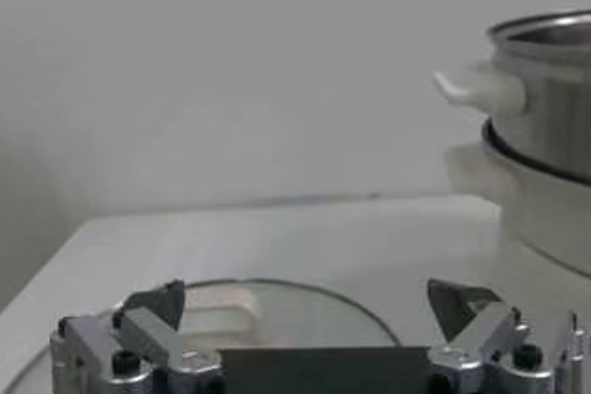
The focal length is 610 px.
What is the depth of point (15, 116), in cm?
74.0
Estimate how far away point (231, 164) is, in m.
0.740
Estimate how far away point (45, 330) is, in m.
0.513
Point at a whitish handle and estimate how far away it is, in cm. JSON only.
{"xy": [485, 87], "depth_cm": 37.0}
